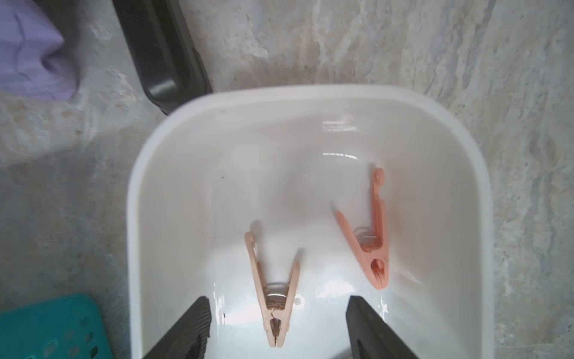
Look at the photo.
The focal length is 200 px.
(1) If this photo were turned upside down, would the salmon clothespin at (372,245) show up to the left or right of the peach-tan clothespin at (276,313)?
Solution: Left
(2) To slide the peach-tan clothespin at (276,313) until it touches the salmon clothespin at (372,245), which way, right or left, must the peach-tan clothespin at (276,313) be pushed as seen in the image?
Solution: Right
